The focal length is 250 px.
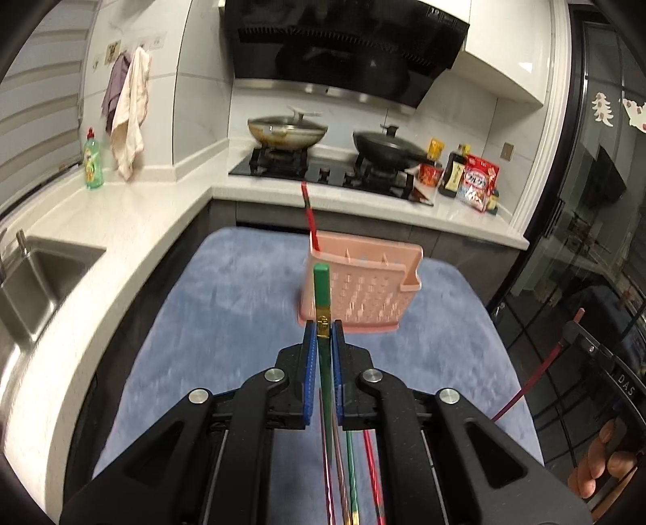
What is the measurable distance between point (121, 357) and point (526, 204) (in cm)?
149.9

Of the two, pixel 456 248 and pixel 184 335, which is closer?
pixel 184 335

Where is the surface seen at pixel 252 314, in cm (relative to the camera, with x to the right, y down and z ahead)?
(-12.1, 8.9, 40.4)

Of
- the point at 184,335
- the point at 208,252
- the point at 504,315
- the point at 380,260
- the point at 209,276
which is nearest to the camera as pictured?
the point at 184,335

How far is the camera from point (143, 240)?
1.351 ft

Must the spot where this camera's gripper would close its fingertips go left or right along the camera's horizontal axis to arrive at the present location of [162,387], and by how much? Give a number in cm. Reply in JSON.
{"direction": "left", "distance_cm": 22.2}

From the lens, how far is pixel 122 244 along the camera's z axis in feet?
1.272

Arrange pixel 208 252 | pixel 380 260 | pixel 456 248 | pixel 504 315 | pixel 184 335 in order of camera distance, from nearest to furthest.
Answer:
pixel 184 335 → pixel 380 260 → pixel 208 252 → pixel 456 248 → pixel 504 315

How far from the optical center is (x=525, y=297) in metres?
1.903

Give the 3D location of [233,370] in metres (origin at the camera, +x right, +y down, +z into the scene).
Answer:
(-0.128, 0.153, 0.313)

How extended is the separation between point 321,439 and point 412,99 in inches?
50.77

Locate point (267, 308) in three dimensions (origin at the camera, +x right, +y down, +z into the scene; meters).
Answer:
(-0.097, 0.081, 0.421)

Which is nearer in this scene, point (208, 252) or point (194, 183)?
point (208, 252)

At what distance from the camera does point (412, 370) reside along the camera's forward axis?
36.5 cm

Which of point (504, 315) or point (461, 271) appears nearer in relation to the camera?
point (461, 271)

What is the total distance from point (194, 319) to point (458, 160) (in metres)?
1.168

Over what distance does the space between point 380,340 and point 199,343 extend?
0.984 feet

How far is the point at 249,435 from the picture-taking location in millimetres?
47

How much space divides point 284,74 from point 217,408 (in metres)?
1.215

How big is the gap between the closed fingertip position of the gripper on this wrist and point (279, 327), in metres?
0.283

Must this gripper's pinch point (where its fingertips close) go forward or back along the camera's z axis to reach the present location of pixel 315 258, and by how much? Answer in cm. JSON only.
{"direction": "forward", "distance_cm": 19.9}

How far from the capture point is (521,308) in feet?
5.756

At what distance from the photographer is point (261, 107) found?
1041 mm

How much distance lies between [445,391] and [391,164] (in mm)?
955

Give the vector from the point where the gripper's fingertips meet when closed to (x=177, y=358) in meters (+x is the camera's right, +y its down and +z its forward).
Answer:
(-0.215, 0.108, 0.170)

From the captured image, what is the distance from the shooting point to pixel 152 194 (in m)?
0.586

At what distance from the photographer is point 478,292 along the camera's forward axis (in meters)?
1.045
